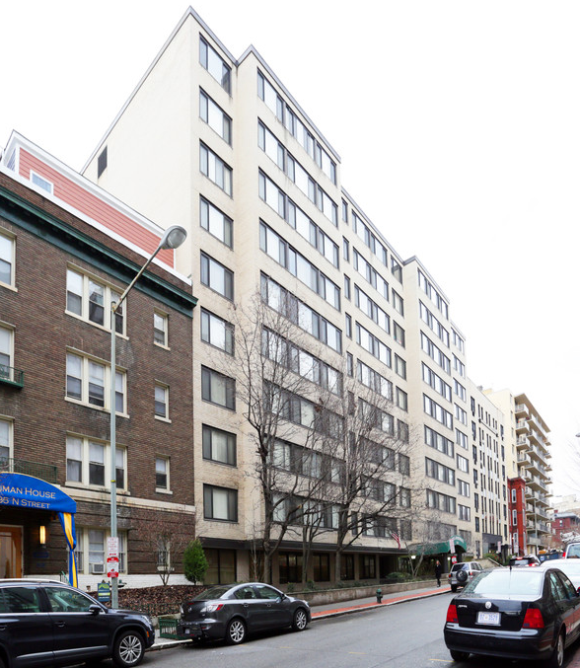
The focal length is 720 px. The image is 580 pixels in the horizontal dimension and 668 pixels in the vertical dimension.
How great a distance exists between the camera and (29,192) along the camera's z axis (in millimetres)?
22275

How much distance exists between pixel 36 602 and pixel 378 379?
3596cm

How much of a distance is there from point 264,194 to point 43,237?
15784mm

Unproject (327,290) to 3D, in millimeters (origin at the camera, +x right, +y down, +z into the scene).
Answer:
(2296, -2624, 43483)

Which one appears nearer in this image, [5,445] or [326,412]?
[5,445]

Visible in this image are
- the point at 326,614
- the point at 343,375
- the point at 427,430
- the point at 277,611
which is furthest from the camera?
the point at 427,430

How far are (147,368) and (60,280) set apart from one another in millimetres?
5036

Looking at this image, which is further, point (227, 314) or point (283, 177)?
point (283, 177)

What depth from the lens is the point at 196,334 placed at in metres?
30.2

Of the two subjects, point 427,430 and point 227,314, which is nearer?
point 227,314

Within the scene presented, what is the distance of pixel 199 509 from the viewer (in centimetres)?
2880

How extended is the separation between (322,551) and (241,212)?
19089 millimetres

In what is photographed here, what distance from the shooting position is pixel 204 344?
101ft

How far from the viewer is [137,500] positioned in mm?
25025

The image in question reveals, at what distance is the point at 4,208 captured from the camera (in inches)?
846

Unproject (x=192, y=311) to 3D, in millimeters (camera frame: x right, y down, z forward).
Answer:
(-4064, -950, 30100)

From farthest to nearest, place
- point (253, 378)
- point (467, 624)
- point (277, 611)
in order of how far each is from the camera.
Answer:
point (253, 378), point (277, 611), point (467, 624)

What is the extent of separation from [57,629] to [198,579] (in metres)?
13.2

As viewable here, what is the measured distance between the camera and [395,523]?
4707 cm

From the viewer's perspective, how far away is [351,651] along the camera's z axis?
1466cm

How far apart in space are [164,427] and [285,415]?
6.45 metres

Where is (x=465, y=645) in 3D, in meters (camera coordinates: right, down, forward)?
(2.77, 4.94, 11.44)

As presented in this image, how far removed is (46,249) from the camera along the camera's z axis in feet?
75.4
